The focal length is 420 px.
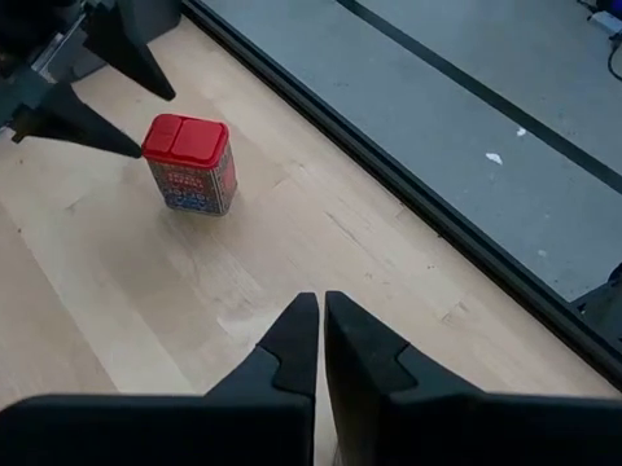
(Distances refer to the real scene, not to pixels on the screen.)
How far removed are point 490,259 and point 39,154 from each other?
45.5 centimetres

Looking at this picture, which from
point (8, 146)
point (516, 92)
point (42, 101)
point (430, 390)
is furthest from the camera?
point (516, 92)

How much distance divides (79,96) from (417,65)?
1.55 metres

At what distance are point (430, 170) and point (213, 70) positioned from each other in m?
1.13

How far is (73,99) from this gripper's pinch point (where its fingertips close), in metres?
0.22

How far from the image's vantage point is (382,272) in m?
0.38

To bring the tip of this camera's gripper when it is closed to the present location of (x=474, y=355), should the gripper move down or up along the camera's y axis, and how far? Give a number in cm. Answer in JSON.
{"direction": "down", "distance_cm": 8.0}

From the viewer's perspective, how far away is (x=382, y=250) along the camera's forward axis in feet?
1.27

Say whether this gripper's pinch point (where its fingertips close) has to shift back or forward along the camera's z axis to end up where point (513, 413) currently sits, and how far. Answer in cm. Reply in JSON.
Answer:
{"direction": "back", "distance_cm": 7.4}

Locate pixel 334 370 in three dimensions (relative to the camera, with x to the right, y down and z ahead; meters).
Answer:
(0.005, 0.029, 0.088)

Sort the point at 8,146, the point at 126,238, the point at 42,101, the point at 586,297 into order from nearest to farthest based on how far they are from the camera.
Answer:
the point at 42,101, the point at 126,238, the point at 8,146, the point at 586,297

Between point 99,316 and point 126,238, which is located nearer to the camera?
point 99,316

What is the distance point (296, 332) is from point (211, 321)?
0.935 ft

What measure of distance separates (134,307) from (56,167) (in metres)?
0.18

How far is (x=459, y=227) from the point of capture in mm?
386

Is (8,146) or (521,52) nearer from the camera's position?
(8,146)

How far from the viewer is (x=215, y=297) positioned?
0.36m

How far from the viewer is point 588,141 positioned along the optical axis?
5.212ft

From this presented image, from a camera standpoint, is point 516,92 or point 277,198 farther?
point 516,92

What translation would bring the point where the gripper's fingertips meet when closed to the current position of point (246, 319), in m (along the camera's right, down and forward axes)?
(-0.056, 0.054, 0.240)

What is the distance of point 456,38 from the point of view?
1823 millimetres

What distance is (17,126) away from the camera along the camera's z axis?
22.7cm

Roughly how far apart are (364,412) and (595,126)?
1920 millimetres

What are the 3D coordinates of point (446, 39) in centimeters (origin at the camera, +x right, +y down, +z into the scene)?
(56.9, -82.1, 181.6)

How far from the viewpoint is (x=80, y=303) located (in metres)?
0.34

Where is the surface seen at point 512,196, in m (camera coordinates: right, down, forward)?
(0.670, -0.123, 1.454)

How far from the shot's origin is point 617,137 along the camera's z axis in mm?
1605
